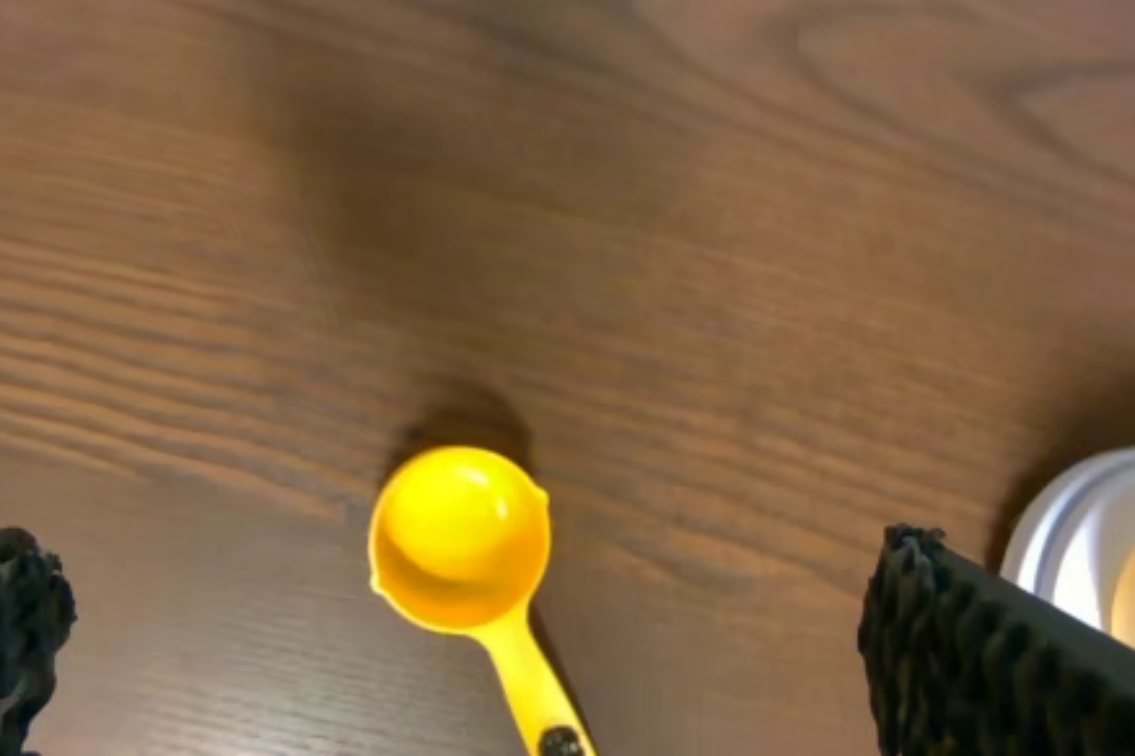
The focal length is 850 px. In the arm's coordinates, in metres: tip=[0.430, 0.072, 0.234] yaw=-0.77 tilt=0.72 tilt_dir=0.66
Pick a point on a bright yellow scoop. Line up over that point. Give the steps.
Bright yellow scoop: at (457, 532)
Going straight down, the gripper lands at: (393, 531)
Gap right in the image ≈ 0.024 m
Gap up in the image ≈ 0.000 m
Image right, in the arm's axes = (cos(yaw), sin(yaw)) = (cos(-0.77), sin(-0.77)) = (0.718, -0.696)
Image up, in the arm's axes = (-sin(yaw), cos(yaw)) = (0.696, 0.718)
Move = gap right × image right + gap up × image up = 0.024 × (0.718, -0.696) + 0.000 × (0.696, 0.718) = (0.017, -0.017) m
Target = tip + move = (0.430, 0.072) + (0.017, -0.017) = (0.447, 0.055) m
Distance to move = √(0.017² + (-0.017)²) = 0.024 m
Lined up before moving (within 0.02 m)? 0.024 ≥ 0.02, so no
